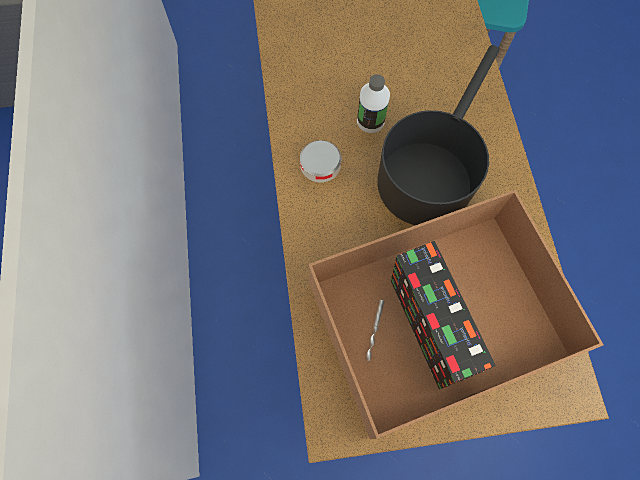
Q: Quick one: depth of the spot at pixel column 382, row 357?
A: approx. 97.2 cm
Q: The spot at pixel column 303, row 14 vs the can near column 320, row 161: is the first one farther from the camera? Reply YES or NO.
A: YES
Q: Let me know the depth of the bottle near column 373, row 105.
A: approx. 105.5 cm
Q: Estimate the distance between the camera and the spot at pixel column 460, row 185.
A: approx. 109.6 cm
Q: Please give distance of the pot near column 434, row 159 from the spot at pixel column 382, row 357.
A: approx. 42.9 cm
